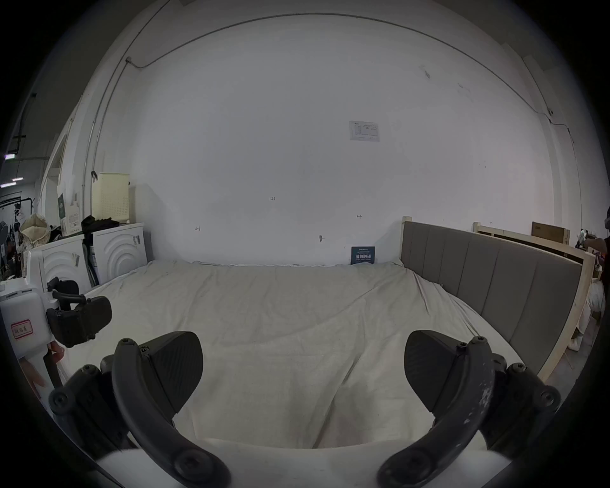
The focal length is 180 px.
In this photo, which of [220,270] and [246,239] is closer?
[220,270]

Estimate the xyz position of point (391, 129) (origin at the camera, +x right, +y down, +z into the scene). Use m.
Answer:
(0.650, -0.868, 1.085)

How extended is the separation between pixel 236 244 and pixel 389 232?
1136 mm

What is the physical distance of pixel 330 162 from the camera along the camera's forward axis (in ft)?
3.824

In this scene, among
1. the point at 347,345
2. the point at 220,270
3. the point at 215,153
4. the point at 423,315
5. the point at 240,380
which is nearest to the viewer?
the point at 240,380

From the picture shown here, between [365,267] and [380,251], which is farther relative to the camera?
[380,251]

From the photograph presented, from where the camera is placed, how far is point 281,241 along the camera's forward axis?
128.1 cm

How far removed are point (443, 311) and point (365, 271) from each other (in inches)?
22.49

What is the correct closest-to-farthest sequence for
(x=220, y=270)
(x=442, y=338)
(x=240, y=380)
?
(x=442, y=338) → (x=240, y=380) → (x=220, y=270)

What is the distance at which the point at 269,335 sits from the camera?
50.0cm

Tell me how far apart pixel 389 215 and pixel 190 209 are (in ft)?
5.100

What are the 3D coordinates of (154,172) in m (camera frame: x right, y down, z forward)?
(-1.430, -0.684, 1.222)

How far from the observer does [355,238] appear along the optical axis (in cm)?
125.3

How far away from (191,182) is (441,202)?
2.037 meters

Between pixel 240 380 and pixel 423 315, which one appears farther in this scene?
pixel 423 315

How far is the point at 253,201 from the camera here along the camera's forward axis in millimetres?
1239

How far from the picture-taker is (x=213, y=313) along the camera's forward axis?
59.1cm

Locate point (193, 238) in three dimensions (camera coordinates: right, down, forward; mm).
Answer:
(-930, -53, 1311)

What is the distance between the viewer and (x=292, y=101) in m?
1.079

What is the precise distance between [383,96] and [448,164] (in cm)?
76.8

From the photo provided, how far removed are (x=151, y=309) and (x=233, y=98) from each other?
156.4 centimetres

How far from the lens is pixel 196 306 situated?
618 millimetres

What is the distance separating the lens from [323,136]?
1130 mm
